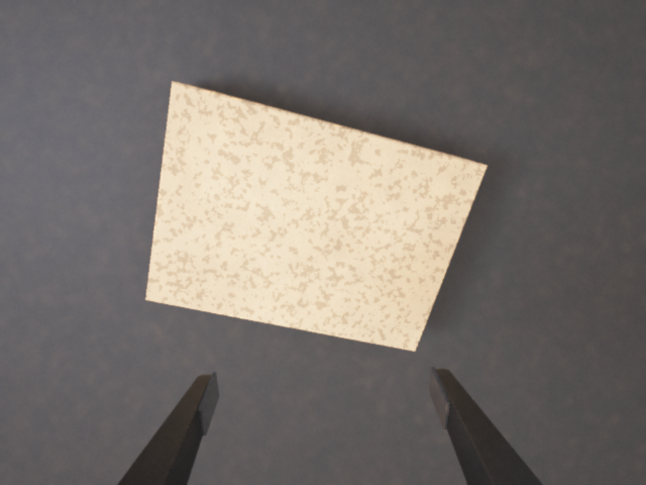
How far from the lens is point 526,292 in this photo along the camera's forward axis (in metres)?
0.232

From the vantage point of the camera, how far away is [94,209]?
201 millimetres

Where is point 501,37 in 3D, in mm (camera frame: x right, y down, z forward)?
(85, -98, 185)

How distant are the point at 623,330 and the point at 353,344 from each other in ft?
0.568

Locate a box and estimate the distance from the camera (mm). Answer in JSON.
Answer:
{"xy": [303, 220], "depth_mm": 181}

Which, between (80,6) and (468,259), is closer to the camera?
(80,6)

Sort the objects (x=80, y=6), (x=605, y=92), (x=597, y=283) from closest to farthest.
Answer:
(x=80, y=6) < (x=605, y=92) < (x=597, y=283)

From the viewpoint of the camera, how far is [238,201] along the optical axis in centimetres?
17.7

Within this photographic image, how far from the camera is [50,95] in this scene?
0.182m

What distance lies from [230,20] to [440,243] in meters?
0.143

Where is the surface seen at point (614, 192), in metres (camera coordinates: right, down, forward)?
(0.162, -0.028, 0.214)

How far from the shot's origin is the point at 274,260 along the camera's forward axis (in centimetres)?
18.7

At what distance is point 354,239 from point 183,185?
8.3 cm

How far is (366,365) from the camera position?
0.243 meters

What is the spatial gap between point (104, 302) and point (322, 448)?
6.69 inches

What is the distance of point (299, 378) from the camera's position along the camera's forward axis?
0.244 metres

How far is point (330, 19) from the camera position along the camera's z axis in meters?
0.178

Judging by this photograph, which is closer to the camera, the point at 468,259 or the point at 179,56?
the point at 179,56
